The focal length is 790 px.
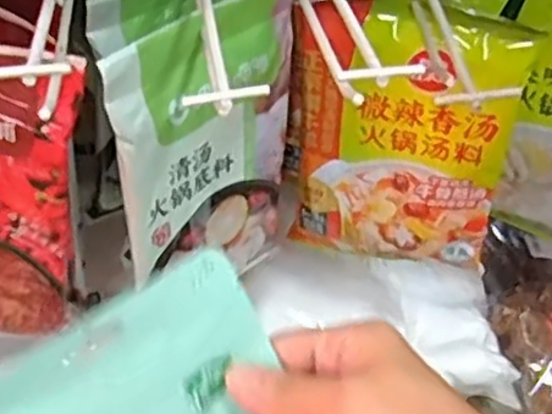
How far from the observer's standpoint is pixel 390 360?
33.0cm

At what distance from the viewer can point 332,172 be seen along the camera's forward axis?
23.07 inches

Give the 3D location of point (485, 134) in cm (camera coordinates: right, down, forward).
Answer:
(13.7, -4.7, 53.1)

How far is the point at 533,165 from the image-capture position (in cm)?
63.0

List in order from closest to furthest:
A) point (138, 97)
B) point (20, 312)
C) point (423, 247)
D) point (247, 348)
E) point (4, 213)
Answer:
point (247, 348) → point (138, 97) → point (4, 213) → point (20, 312) → point (423, 247)

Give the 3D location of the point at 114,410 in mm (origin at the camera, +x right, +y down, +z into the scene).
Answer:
(-69, 87, 334)

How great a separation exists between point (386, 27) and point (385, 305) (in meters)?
0.27

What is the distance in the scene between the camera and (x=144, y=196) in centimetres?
47.4

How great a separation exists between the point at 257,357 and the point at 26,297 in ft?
0.78

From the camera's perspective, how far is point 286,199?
0.70 metres

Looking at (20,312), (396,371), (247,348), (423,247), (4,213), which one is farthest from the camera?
(423,247)

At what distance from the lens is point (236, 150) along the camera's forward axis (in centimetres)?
52.3

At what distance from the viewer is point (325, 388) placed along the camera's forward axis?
12.97 inches

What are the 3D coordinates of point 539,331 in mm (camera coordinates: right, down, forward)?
(217, 103, 673)

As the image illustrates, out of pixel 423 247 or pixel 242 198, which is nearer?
pixel 242 198

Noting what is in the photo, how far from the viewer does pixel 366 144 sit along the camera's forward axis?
56.3 centimetres

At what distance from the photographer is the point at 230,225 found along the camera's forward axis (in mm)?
556

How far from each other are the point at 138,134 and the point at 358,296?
1.016 ft

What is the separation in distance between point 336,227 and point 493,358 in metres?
0.18

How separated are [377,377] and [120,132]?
0.20 meters

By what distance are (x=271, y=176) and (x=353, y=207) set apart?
0.237ft

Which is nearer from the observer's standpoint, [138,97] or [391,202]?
[138,97]

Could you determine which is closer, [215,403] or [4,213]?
[215,403]
